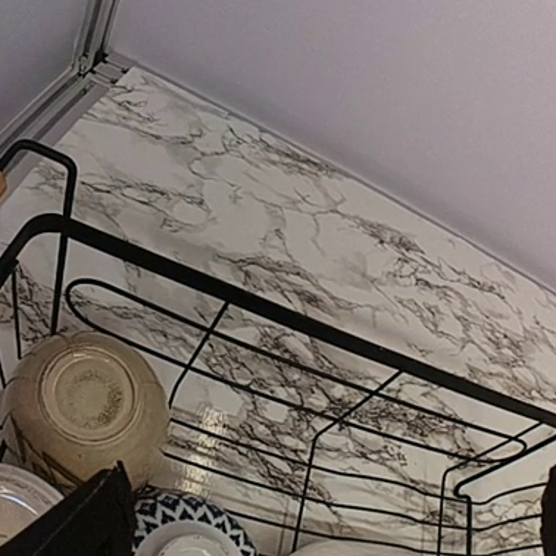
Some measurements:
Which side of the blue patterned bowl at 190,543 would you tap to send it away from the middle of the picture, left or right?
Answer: Right
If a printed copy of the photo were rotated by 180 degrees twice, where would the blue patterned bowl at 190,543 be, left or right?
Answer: Left
